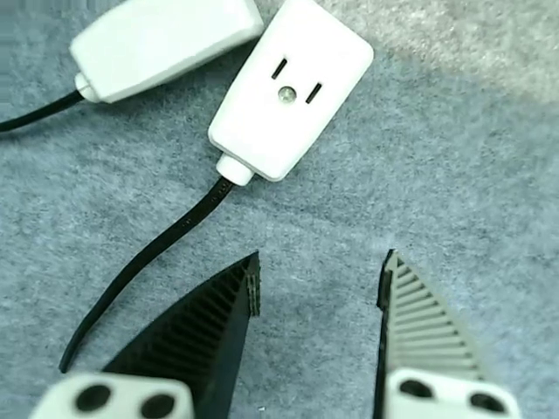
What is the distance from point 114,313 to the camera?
0.17 m

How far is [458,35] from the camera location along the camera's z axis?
131mm

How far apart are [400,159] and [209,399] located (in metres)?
0.10

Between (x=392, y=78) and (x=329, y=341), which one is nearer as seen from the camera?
(x=392, y=78)

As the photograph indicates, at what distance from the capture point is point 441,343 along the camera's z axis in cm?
8.8

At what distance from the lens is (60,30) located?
0.441 feet

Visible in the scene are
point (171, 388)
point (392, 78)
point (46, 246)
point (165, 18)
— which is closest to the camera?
point (171, 388)

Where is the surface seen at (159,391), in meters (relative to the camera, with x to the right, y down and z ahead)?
(-0.022, 0.034, 0.074)

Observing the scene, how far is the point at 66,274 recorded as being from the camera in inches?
6.63

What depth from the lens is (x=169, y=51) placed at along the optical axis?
0.12 meters

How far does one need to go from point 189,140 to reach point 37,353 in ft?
0.42

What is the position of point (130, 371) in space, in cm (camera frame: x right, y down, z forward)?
(-3.0, 3.3, 8.0)

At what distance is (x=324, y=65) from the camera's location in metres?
0.12

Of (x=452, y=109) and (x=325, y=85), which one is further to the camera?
(x=452, y=109)

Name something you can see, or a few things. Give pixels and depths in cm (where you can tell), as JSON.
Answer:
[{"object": "black cord", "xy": [155, 248]}, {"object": "white outlet socket", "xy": [288, 92], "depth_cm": 12.0}]

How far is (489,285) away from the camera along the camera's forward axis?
0.538ft

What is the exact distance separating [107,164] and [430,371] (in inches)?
5.04

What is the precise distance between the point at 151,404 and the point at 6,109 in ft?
0.41
